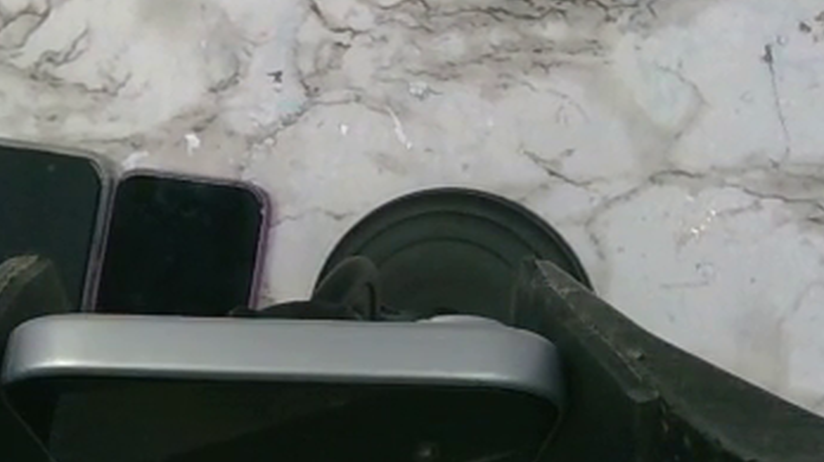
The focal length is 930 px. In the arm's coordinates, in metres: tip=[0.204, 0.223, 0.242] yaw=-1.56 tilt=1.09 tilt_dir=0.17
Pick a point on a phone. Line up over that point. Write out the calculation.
Phone: pixel (280, 444)
Where the gripper would land: (482, 325)
Error right in the image ≈ 0.006 m (as if seen from straight overhead; perspective puts the point's pixel left of the landing spot)
Error up in the image ≈ -0.022 m
Image right, in the arm's axes = (cos(yaw), sin(yaw)) = (cos(-1.56), sin(-1.56)) = (0.011, -1.000)
Image up, in the arm's axes = (-sin(yaw), cos(yaw)) = (1.000, 0.011)
Move = error right × image right + error up × image up = 0.006 × (0.011, -1.000) + (-0.022) × (1.000, 0.011) = (-0.022, -0.006) m
Target = tip + move = (0.204, 0.223) + (-0.022, -0.006) = (0.182, 0.217) m
Distance to move = √((-0.022)² + (-0.006)²) = 0.023 m
Lined up before the move (within 0.02 m)? 0.023 ≥ 0.02, so no
